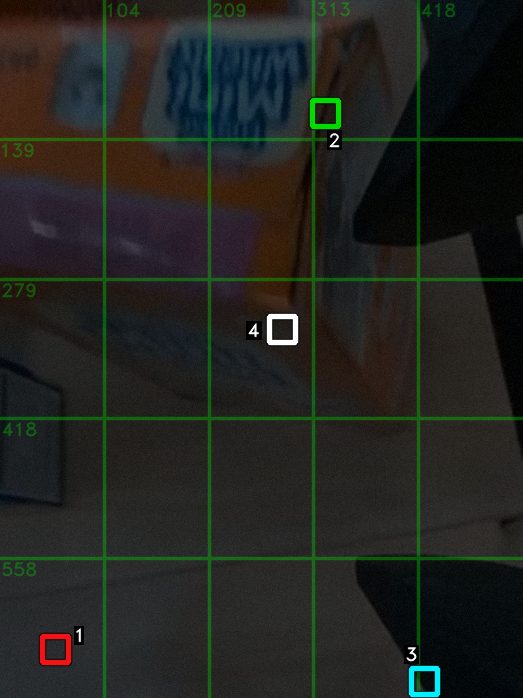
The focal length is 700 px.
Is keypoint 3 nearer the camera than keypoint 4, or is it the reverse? Keypoint 3 is nearer.
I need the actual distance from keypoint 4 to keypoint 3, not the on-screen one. Looks like 52 mm.
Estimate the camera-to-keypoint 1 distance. 364 mm.
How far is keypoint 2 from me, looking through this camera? About 96 mm.
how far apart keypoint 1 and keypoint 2 It comes to 353 mm.
